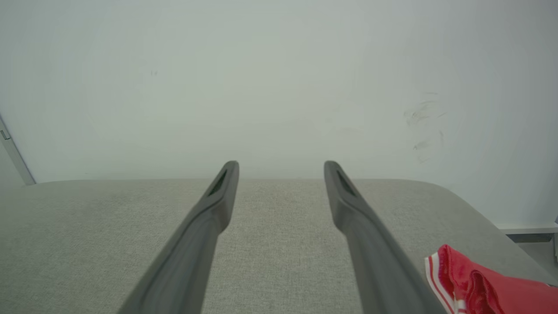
i need the depth for pixel (497, 168)
In centimetres, please. Roughly is fine.
=> 61
If you measured straight from pixel (213, 123) to pixel (247, 62) with a ruler, what would you get? In centimetres, please. Roughly is fine.
=> 20
Pixel (42, 176) and pixel (486, 151): distance? In centimetres, please. Roughly is fine.
=> 153
